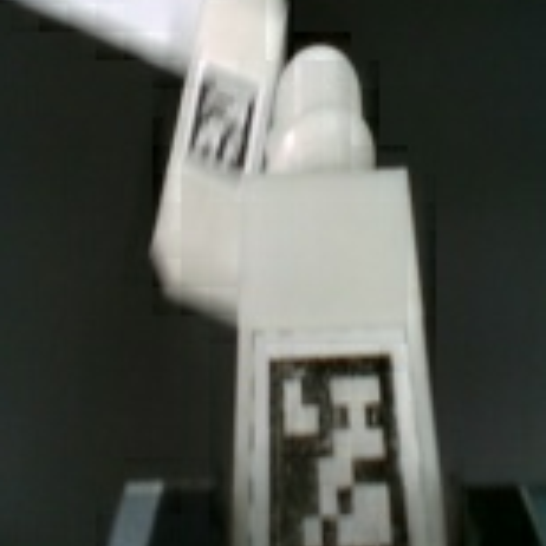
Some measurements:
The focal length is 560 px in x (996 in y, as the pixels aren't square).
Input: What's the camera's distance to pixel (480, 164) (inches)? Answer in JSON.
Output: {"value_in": 8.8}
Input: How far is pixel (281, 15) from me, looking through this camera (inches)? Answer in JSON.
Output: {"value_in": 8.1}
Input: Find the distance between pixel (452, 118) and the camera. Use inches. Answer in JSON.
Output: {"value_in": 8.9}
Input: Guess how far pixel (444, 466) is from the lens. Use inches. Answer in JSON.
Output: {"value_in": 8.0}
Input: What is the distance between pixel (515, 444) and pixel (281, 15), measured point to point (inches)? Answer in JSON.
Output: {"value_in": 4.9}
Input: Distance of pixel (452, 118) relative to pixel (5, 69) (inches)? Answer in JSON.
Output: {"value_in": 7.0}
